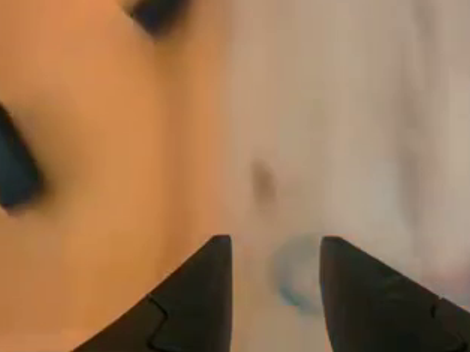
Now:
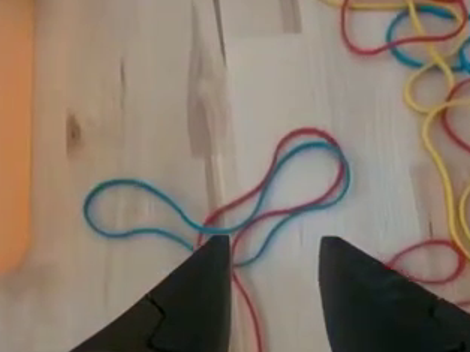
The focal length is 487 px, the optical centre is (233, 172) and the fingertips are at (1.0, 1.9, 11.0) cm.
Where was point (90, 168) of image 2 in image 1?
[282, 223]
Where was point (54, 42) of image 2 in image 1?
[237, 70]
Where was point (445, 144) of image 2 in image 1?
out of view
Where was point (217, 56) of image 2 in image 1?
[430, 98]
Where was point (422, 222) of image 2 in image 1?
out of view
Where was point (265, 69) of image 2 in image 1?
out of view
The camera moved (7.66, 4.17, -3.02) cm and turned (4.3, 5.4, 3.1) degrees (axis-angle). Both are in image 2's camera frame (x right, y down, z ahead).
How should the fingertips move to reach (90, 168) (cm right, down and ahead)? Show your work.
Same point in image 1: (282, 223)
Lens distortion: small
Without the rotation = (282, 223) rotated by (-4.3, -5.4, -3.1) degrees = (240, 258)
Parallax in x = 240 - 90 = 150 px
Pixels from centre = 240 - 233 = 7 px
Depth = (focal length * move right - pixels from centre * move ahead) / parallax = (487 * 7.66 - 7 * (-3.02)) / 150 = (3730.42 - (-21.14)) / 150 = 3751.56 / 150 = 25.0 cm
Right of the camera = (x - centre x) * depth / focal length = (90 - 233) * 25.0 / 487 = -7.3 cm
Down from the camera = (y - centre y) * depth / focal length = (168 - 172) * 25.0 / 487 = -0.2 cm
Offset = (right, down, depth) - fingertips = (-7.3, -0.2, 25.0) - (1.0, 1.9, 11.0) = (-8.3, -2.1, 14.0) cm
Would closing now pinch that exact spot? no
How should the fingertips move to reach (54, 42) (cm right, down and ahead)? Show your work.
Same point in image 1: (237, 70)
Lens distortion: small
Without the rotation = (237, 70) rotated by (-4.3, -5.4, -3.1) degrees = (187, 108)
Parallax in x = 187 - 54 = 133 px
Pixels from centre = 187 - 233 = -46 px
Depth = (focal length * move right - pixels from centre * move ahead) / parallax = (487 * 7.66 - (-46) * (-3.02)) / 133 = (3730.42 - 138.92) / 133 = 3591.5 / 133 = 27.0 cm
Right of the camera = (x - centre x) * depth / focal length = (54 - 233) * 27.0 / 487 = -9.9 cm
Down from the camera = (y - centre y) * depth / focal length = (42 - 172) * 27.0 / 487 = -7.2 cm
Offset = (right, down, depth) - fingertips = (-9.9, -7.2, 27.0) - (1.0, 1.9, 11.0) = (-10.9, -9.1, 16.0) cm
Would closing now pinch that exact spot? no
